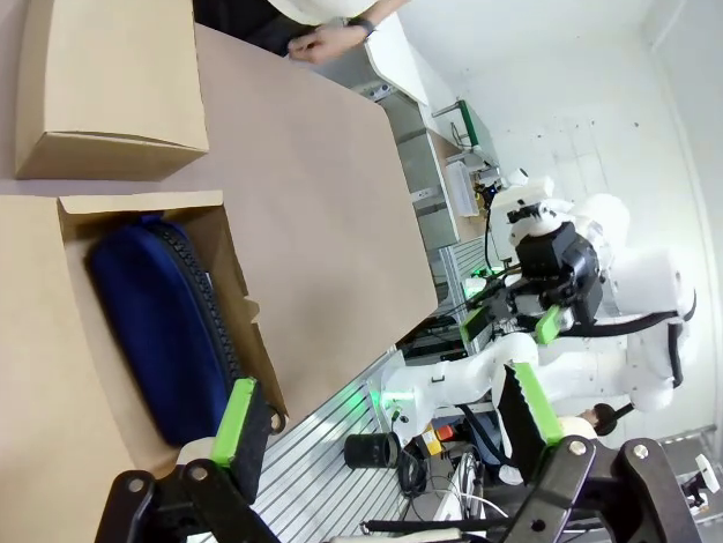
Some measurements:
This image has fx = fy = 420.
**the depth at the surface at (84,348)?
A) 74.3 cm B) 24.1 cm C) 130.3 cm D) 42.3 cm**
B

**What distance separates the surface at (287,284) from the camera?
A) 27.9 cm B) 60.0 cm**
B

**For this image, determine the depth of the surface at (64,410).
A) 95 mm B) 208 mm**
B

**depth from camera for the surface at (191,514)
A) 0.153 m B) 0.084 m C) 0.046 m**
B

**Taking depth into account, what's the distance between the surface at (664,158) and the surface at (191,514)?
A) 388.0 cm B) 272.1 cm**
A

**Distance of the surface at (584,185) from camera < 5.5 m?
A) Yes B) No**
A

